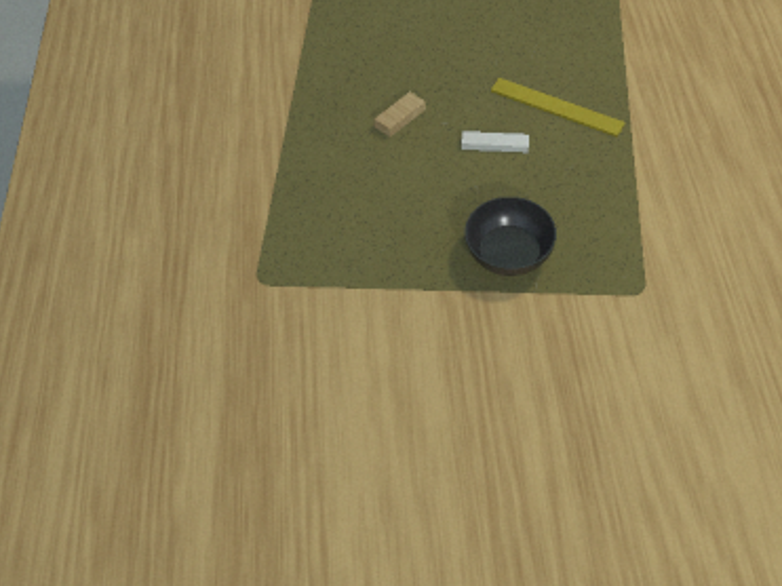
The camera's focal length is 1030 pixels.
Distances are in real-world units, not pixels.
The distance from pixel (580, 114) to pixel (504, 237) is 189 millimeters.
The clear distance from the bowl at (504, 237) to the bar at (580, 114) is 149 millimeters.
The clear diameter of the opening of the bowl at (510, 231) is 83 millimeters.
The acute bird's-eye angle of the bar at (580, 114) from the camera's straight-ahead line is 55 deg.
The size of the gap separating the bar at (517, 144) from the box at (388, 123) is 57 millimeters.
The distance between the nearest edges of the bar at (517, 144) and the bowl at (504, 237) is 92 millimeters.
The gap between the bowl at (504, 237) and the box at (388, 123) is 154 millimeters.
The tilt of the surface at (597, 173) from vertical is 90 deg.
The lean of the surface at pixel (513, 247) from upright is 90 deg.
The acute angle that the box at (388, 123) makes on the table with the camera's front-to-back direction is 49 deg.
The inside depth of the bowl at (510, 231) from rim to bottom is 26 millimeters.
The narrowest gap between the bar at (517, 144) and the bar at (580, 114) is 47 millimeters.
